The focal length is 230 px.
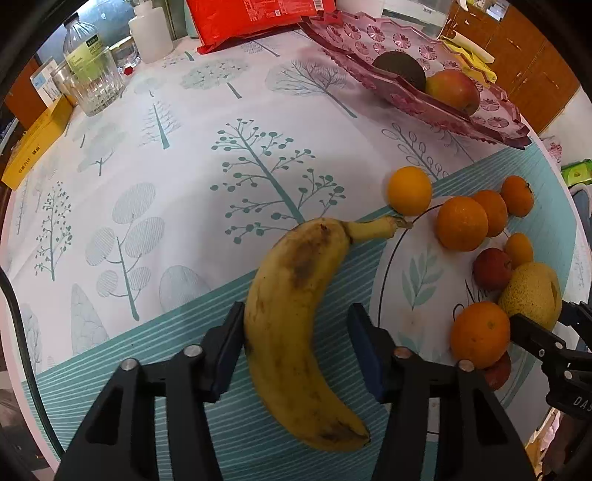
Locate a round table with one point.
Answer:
(155, 155)

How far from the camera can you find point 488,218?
125mm

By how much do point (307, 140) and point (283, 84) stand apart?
0.300 feet

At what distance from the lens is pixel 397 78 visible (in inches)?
3.94

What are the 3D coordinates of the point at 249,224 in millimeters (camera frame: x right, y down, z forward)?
(-28, -17, 142)

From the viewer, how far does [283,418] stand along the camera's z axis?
8.6cm

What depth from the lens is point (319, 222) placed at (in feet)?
0.389

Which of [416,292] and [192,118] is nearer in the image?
[416,292]

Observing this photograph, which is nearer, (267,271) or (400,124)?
(267,271)

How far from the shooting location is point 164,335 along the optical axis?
0.387 feet

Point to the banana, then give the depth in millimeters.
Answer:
[292,315], 97 millimeters

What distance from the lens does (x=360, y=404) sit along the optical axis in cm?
11.2

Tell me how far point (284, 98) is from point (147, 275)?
19.2cm

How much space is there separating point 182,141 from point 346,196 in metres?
0.144

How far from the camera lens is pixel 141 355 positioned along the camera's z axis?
0.112 m

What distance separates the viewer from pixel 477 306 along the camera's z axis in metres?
0.108

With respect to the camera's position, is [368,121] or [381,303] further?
[368,121]

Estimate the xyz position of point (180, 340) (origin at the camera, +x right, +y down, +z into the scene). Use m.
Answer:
(-0.070, 0.054, 0.118)

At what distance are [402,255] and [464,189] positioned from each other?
4.24 inches
